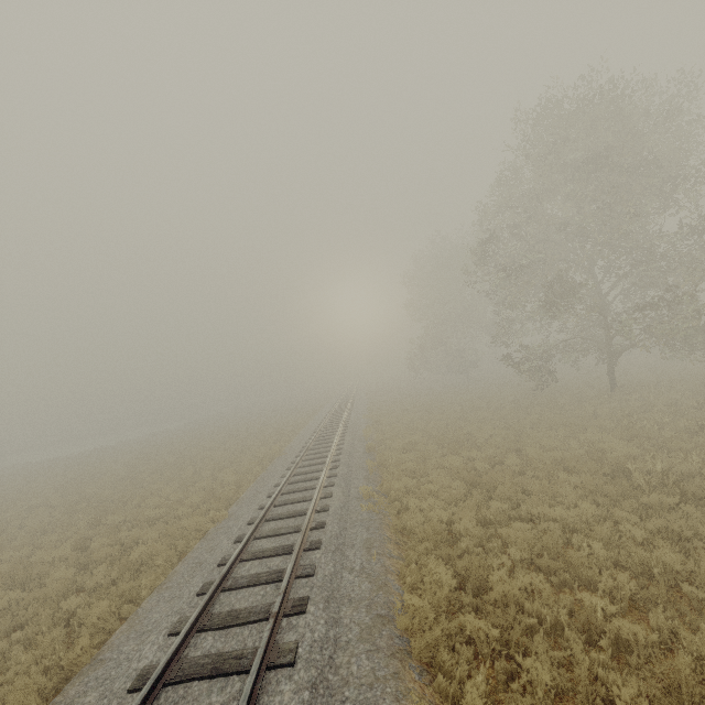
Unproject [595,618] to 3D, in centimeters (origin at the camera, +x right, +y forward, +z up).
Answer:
(369, 536, -404)

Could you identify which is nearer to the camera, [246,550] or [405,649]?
[405,649]

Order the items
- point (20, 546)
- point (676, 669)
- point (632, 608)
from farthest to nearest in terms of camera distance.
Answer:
point (20, 546), point (632, 608), point (676, 669)

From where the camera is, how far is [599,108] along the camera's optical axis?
15.7 metres

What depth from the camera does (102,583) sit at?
9492mm

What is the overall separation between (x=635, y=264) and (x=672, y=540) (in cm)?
1657

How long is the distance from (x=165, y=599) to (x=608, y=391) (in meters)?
25.4

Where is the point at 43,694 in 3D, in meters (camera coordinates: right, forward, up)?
(-5.20, 5.94, -5.76)

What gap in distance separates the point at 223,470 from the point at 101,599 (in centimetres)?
1127

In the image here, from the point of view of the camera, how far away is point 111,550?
10719mm

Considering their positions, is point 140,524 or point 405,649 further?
point 140,524

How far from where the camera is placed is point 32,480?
87.7 feet

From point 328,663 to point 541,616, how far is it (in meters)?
3.56

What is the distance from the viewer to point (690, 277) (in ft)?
55.7

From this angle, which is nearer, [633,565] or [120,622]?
[633,565]

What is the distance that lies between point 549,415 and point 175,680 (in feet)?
61.2

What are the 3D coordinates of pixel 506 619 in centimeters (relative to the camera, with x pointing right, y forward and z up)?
(250, 574, -435)

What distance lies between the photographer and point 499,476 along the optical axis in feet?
36.5

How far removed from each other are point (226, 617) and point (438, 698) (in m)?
3.83

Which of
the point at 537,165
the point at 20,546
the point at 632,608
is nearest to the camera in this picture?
the point at 632,608
